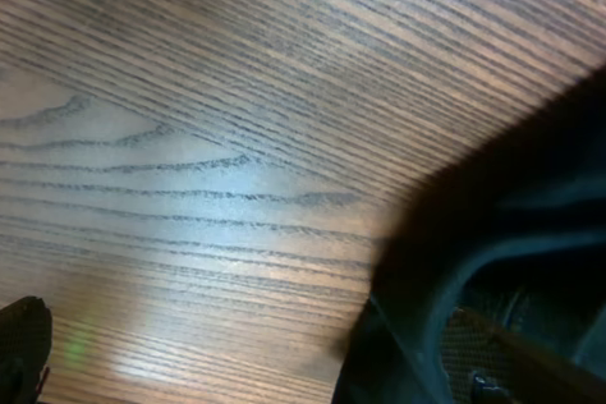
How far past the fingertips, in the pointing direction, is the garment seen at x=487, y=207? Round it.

3 inches

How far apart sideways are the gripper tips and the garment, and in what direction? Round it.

right by 4 inches

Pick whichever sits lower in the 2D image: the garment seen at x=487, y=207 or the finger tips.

the finger tips

